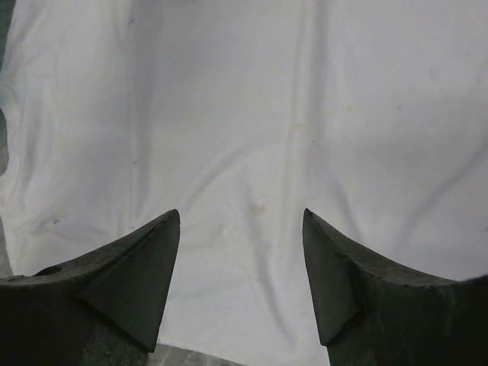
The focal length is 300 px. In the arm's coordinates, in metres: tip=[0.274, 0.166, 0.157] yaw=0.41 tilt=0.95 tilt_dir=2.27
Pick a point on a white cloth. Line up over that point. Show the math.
White cloth: pixel (239, 114)
Where the gripper would land: (304, 204)
Offset right in the picture: about -0.066 m
Offset up in the picture: about 0.091 m
Picture right, in the arm's axes = (cos(yaw), sin(yaw)) = (cos(0.41), sin(0.41)) = (0.917, 0.399)
Picture up, in the arm's axes = (-sin(yaw), cos(yaw)) = (-0.399, 0.917)
Move = offset right * picture right + offset up * picture up = -0.066 * (0.917, 0.399) + 0.091 * (-0.399, 0.917) = (-0.097, 0.057) m
Target = tip + move = (0.274, 0.166) + (-0.097, 0.057) = (0.177, 0.223) m
Distance to move = sqrt((-0.097)^2 + 0.057^2) = 0.113 m
Lined up before the move (within 0.02 m)? 0.113 >= 0.02, so no
